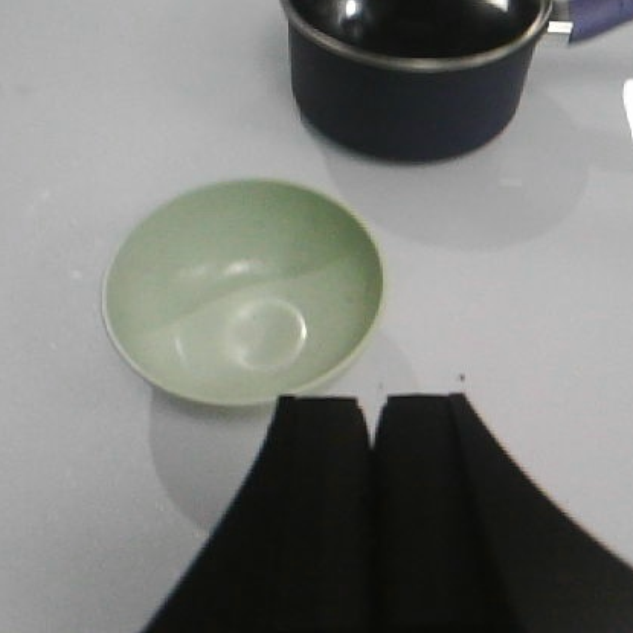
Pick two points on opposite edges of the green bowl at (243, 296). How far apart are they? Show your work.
True size ≈ 13.4 cm
Edges: (104, 292), (382, 292)
Size in the image = 382 - 104 = 278 px
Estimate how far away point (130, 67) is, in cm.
54.0
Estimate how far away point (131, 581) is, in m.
0.329
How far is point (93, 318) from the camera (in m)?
0.412
